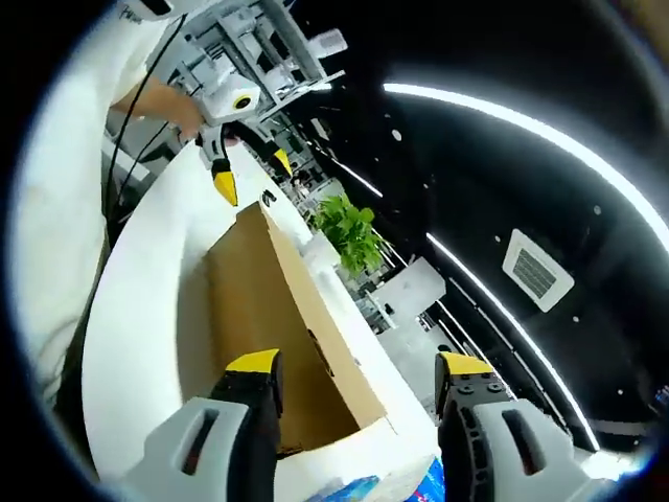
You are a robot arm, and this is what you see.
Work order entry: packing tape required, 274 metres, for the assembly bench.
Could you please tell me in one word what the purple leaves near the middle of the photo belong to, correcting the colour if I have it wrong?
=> Green
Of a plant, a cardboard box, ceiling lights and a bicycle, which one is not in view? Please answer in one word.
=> Bicycle
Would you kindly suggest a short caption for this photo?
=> Robot grippers around an open cardboard box
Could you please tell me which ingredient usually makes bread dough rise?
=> Yeast
Distance, the box @ 261,307 to the potted plant @ 350,232? Don't use digits.
=> Six hundred sixty-nine millimetres.
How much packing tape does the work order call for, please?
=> 274 metres
